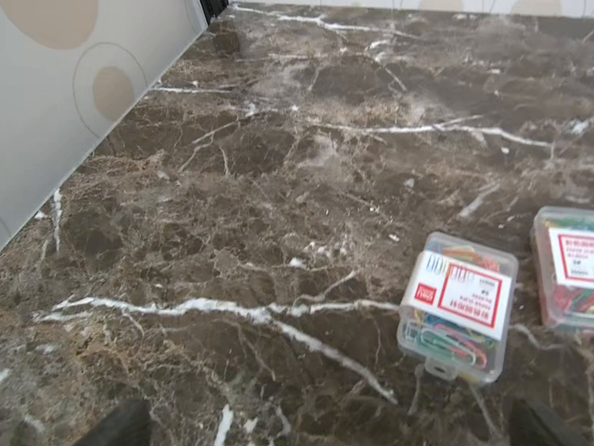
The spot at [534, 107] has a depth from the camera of 0.296 m.
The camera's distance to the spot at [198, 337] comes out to 0.227 m.
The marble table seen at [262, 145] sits 0.322 m from the camera.
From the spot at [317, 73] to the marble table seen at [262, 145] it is 0.112 m.
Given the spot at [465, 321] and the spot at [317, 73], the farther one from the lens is the spot at [317, 73].
